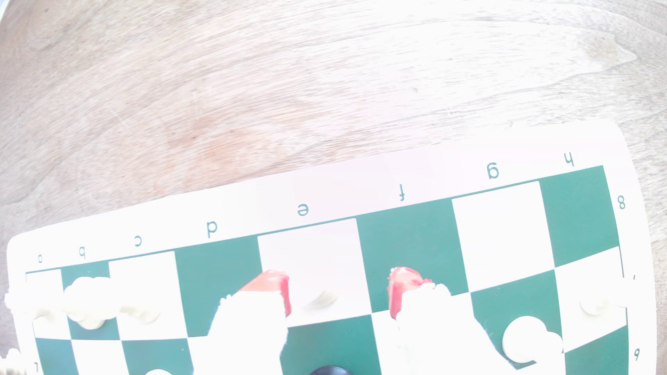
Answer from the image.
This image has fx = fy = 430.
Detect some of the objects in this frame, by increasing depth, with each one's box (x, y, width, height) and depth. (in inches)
- white chess piece: [502, 316, 61, 47], 5.7 in
- white chess piece: [580, 278, 55, 37], 5.8 in
- green white chessboard: [8, 122, 648, 253], 6.1 in
- white chess piece: [290, 272, 49, 41], 6.2 in
- white chess piece: [5, 284, 57, 38], 6.3 in

